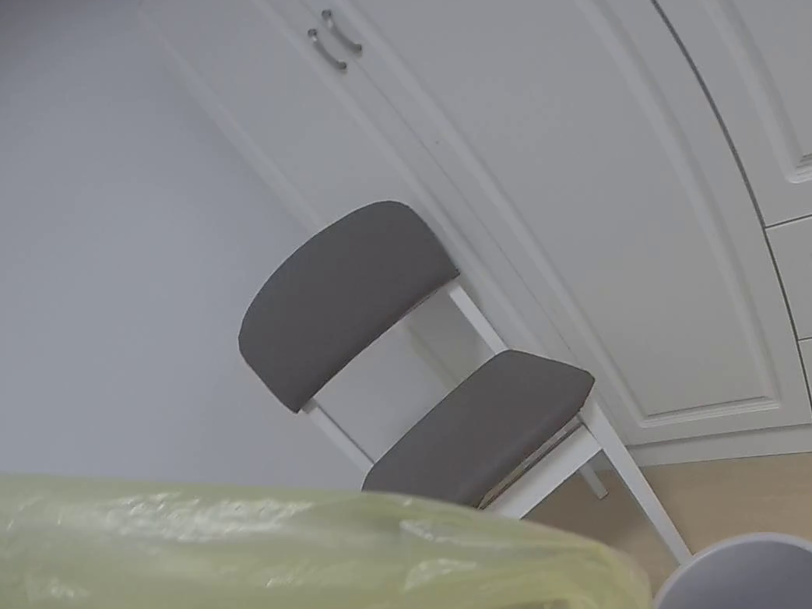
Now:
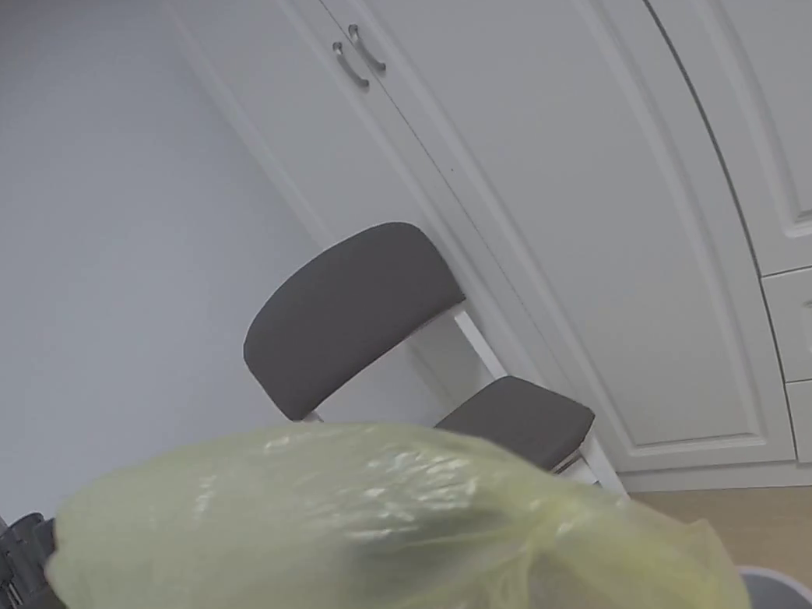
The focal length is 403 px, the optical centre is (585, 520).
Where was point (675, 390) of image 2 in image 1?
[682, 355]
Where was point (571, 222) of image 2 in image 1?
[561, 184]
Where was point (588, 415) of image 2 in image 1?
[590, 381]
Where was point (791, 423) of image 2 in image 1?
[806, 383]
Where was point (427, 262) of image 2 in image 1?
[416, 239]
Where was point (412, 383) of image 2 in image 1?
[412, 363]
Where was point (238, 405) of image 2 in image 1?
[239, 401]
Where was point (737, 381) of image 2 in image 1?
[747, 342]
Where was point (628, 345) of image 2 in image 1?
[631, 310]
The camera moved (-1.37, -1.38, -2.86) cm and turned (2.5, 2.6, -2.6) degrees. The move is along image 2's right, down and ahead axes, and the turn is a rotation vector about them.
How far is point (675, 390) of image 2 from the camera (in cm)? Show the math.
Same point in image 1: (682, 355)
Lens distortion: too large to triangulate
Depth by eye: about 71.3 cm
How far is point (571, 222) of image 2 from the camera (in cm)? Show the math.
Same point in image 1: (561, 184)
Lens distortion: too large to triangulate
Depth by eye: about 52.6 cm
